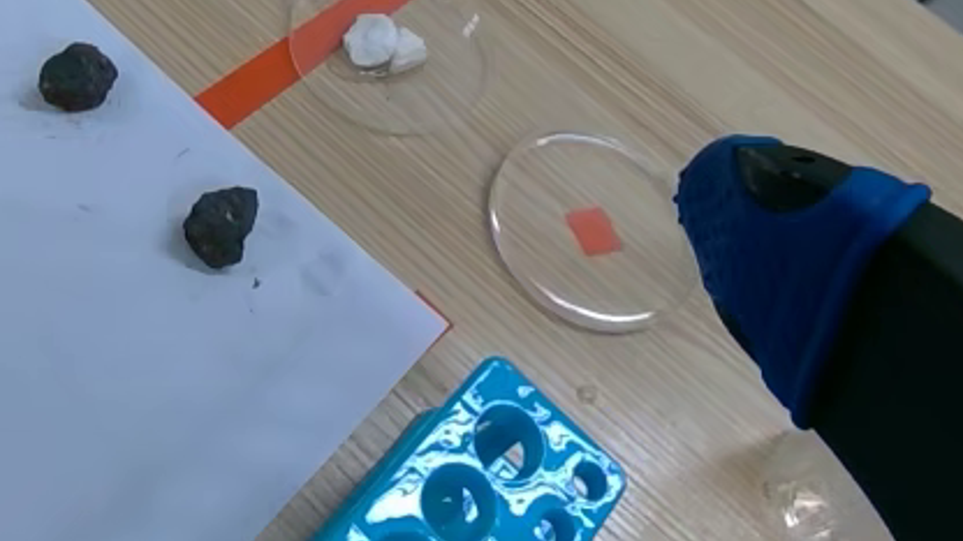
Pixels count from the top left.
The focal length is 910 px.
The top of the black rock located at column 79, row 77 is 20 millimetres above the tabletop.
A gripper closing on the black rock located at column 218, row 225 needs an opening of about 22 millimetres.
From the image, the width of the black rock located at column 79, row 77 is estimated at 26 millimetres.
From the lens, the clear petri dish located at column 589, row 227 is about 380 millimetres away.
